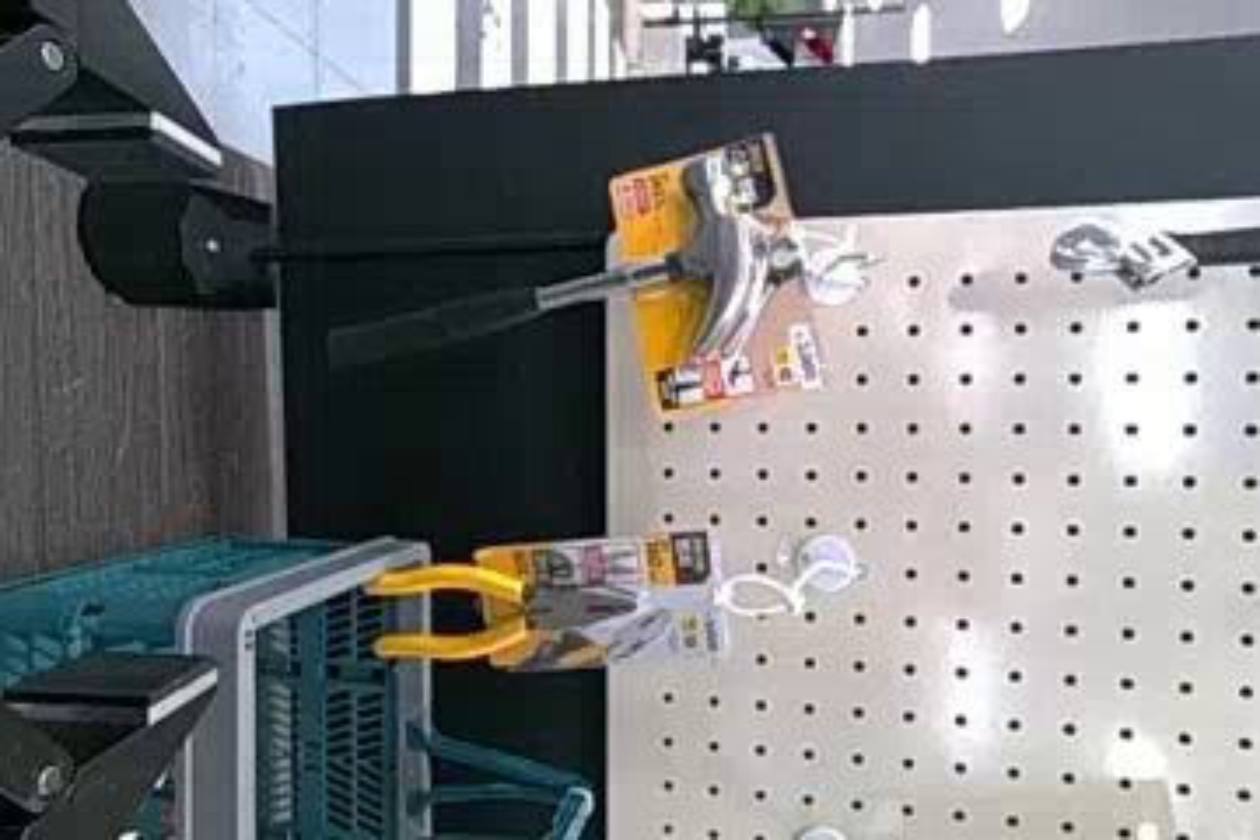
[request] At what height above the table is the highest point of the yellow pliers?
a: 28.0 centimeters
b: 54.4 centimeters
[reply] a
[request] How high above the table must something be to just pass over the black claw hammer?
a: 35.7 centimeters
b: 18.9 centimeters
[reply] a
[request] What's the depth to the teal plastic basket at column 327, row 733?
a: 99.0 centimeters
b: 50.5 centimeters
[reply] b
